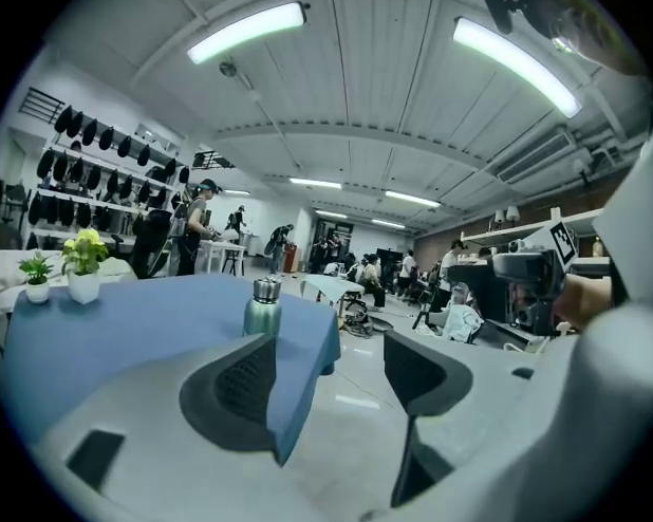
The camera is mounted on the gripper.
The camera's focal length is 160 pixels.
depth from camera for pixel (360,246)
A: 17.75 meters
B: 7.63 meters
C: 5.00 meters
D: 11.64 meters
C
Is it pixel (358,237) or pixel (252,143) that's farther from the camera?
A: pixel (358,237)
B: pixel (252,143)
A
pixel (284,204) further than 10 meters from cam
A: No
B: Yes
A
What's the depth to pixel (342,293)?
A: 0.40 meters
B: 1.32 meters
C: 0.73 meters
B
Okay, pixel (207,301) versus pixel (324,113): which one's closer to the camera?
A: pixel (207,301)
B: pixel (324,113)
A
